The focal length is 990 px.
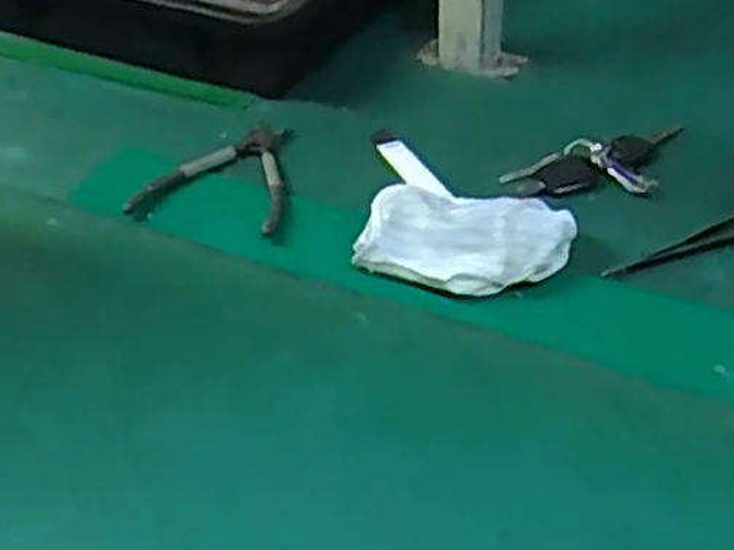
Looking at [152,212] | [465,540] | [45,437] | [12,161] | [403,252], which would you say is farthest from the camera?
[12,161]

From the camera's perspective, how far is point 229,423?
0.54 meters

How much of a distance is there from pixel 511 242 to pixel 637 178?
0.14 meters

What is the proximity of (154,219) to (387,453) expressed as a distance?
26.1 centimetres

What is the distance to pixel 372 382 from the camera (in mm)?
545

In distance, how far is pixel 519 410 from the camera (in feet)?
1.72

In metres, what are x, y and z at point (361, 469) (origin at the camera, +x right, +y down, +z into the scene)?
(-0.003, 0.098, 0.501)

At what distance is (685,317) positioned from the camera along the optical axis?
58.6 cm

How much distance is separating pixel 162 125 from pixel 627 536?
1.593ft

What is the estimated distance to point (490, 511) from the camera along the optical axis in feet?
1.56

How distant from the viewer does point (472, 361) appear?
557 mm

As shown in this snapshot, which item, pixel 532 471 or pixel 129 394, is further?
pixel 129 394

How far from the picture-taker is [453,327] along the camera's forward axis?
579 mm

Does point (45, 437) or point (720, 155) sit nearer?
point (45, 437)

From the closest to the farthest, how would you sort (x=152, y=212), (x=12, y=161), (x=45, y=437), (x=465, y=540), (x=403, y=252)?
1. (x=465, y=540)
2. (x=45, y=437)
3. (x=403, y=252)
4. (x=152, y=212)
5. (x=12, y=161)

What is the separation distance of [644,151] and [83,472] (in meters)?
0.44

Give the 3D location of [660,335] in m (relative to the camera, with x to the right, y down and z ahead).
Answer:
(0.166, 0.034, 0.570)

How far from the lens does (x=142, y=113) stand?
80.1 cm

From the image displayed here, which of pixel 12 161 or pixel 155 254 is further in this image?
pixel 12 161

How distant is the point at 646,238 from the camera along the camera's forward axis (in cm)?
64.1

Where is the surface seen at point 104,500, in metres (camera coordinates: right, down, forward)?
(-0.137, 0.118, 0.517)

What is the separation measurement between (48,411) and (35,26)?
443 millimetres

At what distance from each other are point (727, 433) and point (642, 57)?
0.41 meters
